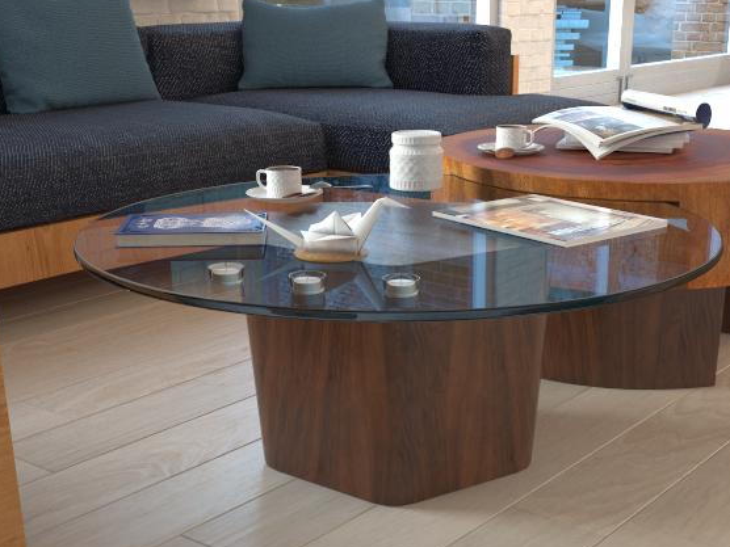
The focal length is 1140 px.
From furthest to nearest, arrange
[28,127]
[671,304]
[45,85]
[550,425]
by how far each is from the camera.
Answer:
[45,85]
[28,127]
[671,304]
[550,425]

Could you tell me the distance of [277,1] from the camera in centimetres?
525

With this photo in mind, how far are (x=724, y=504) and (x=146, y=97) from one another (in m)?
2.55

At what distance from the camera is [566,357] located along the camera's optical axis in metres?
2.39

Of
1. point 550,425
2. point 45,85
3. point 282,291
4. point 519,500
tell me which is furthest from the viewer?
point 45,85

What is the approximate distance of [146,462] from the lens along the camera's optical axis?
203 centimetres

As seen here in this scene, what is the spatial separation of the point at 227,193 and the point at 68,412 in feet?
1.76

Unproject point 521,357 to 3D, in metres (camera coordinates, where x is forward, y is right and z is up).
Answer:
(1.89, 0.26, -0.14)

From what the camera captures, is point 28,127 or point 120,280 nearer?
point 120,280

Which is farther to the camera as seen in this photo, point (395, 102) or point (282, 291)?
point (395, 102)

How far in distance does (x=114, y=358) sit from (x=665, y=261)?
137 centimetres

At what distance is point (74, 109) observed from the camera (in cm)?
358

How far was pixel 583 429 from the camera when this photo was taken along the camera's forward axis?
2149mm

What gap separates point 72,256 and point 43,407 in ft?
2.31

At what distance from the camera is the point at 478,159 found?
96.8 inches

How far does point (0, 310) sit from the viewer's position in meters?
3.01

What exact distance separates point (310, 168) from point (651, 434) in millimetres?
1725

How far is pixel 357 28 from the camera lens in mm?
4308

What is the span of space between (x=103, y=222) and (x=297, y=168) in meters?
0.40

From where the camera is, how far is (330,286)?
1.58 meters

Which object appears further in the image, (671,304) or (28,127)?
(28,127)

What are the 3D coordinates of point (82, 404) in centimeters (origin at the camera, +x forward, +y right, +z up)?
(232, -57, -27)

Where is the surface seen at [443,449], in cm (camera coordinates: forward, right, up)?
(184, 13, -29)
